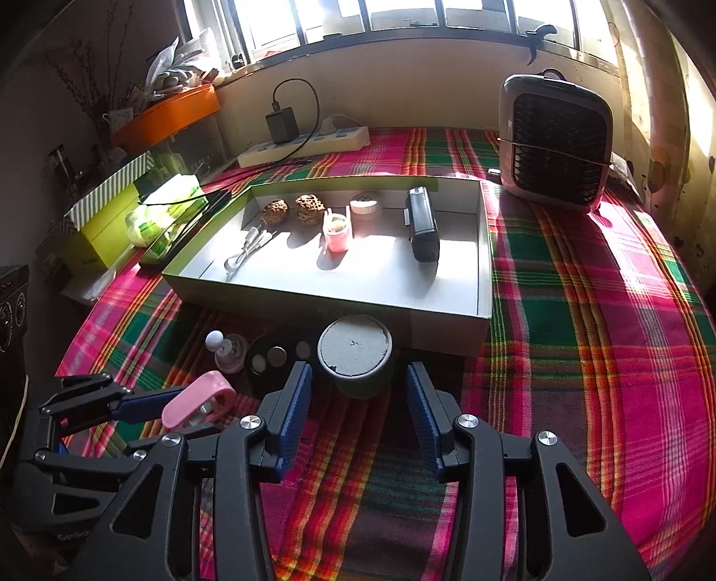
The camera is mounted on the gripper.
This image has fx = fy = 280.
what is distance between the black disc located at column 278, row 358 and the round tin located at column 356, row 360
[cm] Answer: 4.2 cm
what is distance between the shallow cardboard box located at column 486, row 250 and the plaid tablecloth located at column 582, row 285
[cm] Answer: 9.2 cm
what is distance between the small round pot located at column 365, row 203 and the black rectangular gadget located at column 423, row 229
[cm] Answer: 7.3 cm
To pick up the round tin located at column 356, row 360, how wide is it across? [cm] Answer: 3.3 cm
